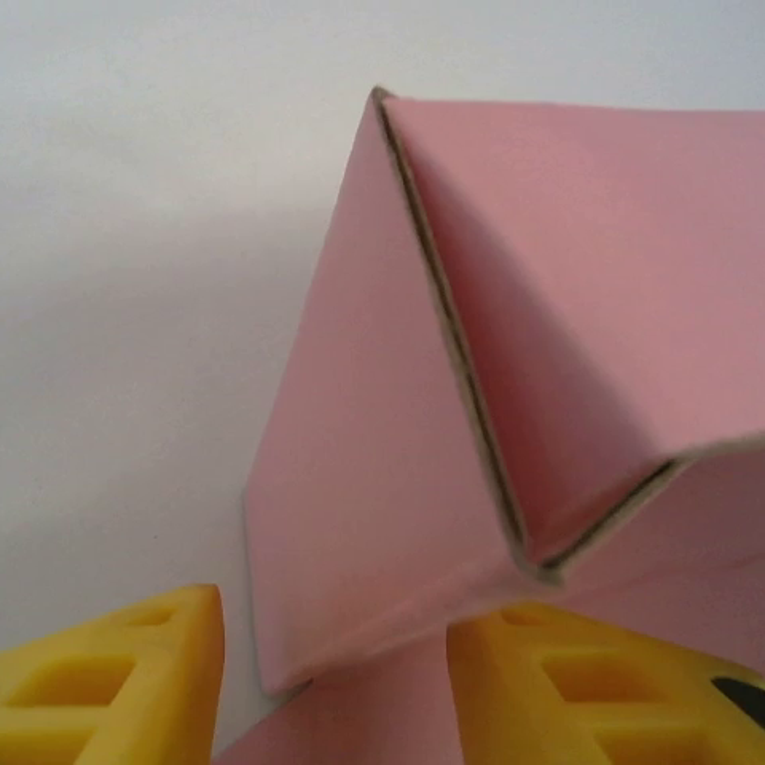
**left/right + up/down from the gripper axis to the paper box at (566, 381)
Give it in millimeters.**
17 mm to the right and 51 mm up should do it.

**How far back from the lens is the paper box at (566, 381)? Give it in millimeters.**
48 mm or so.

